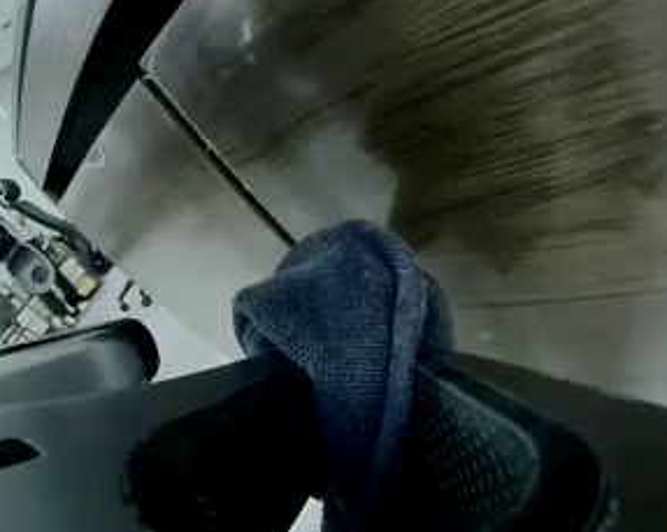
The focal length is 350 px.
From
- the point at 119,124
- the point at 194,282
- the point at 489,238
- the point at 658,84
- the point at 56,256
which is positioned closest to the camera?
the point at 658,84

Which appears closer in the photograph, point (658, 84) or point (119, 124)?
point (658, 84)

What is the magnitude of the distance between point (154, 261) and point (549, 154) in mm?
367

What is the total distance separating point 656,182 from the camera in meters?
0.085

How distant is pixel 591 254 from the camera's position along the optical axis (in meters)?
0.122

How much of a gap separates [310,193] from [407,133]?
62 mm

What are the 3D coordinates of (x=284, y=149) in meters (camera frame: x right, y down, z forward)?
(-0.022, -0.050, 0.146)

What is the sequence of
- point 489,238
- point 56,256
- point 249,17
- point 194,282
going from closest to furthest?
point 249,17
point 489,238
point 194,282
point 56,256

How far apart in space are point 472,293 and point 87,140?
11.58 inches

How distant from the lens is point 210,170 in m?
0.182

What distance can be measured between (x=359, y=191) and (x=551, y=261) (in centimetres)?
8.8

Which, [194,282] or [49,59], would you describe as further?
[194,282]

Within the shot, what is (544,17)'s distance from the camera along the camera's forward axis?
0.211 feet

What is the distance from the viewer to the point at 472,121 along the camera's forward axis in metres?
0.100

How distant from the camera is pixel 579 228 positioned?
115mm

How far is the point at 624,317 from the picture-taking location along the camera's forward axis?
143 millimetres

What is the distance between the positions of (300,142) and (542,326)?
0.156m

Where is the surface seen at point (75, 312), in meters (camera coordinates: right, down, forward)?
(-2.335, 0.520, 2.949)

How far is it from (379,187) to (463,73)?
6.1cm

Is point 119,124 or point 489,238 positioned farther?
point 119,124

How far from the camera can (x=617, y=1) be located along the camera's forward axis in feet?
0.172

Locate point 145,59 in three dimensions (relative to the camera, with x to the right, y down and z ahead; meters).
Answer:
(-0.092, -0.092, 0.138)

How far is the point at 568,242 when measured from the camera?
0.401ft
